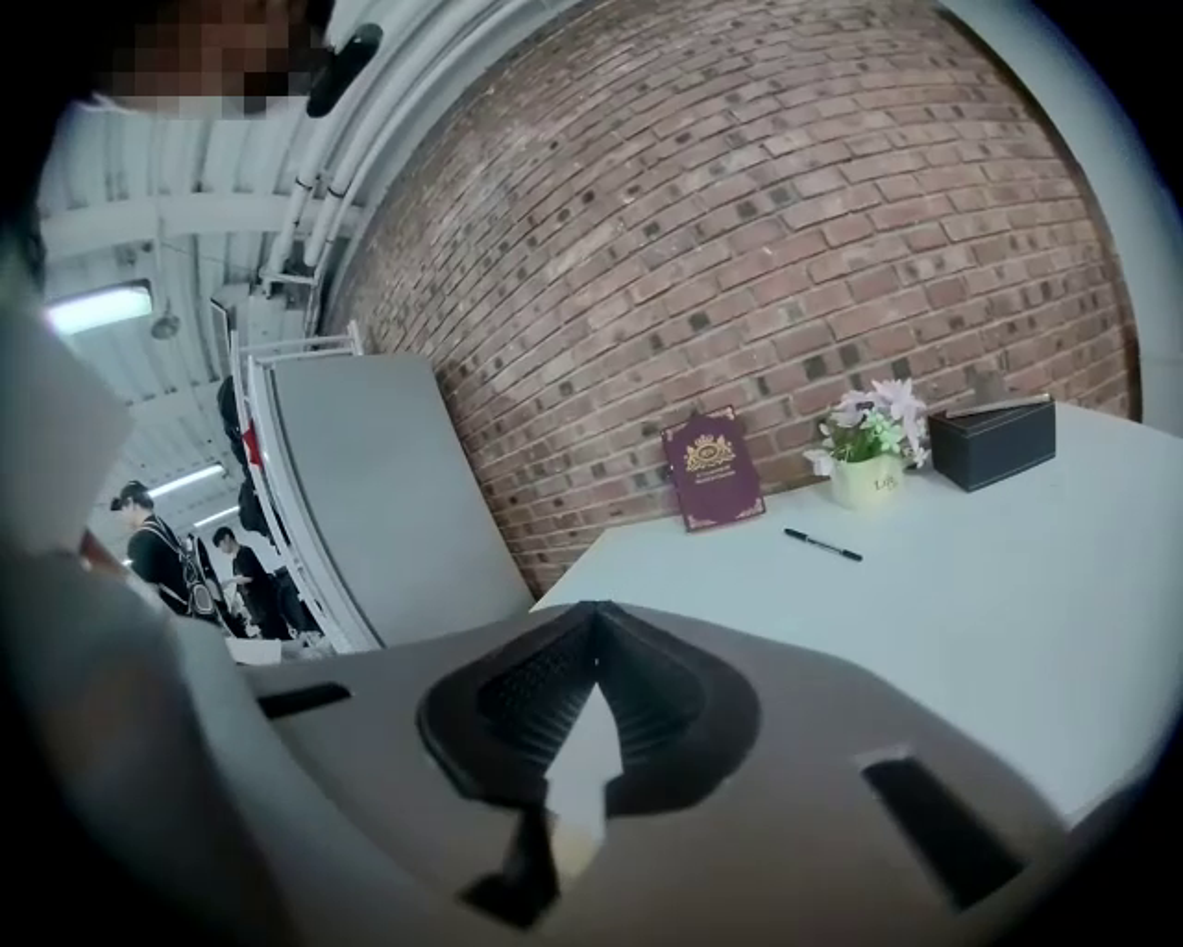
The width of the dark red book is 5.9 in.
The longest side of the dark red book is approximately 8.7 in.
Along the camera's viewing axis, the dark red book is 20.3 in out.
From where the picture was taken, the small flower pot is about 13.5 in away.
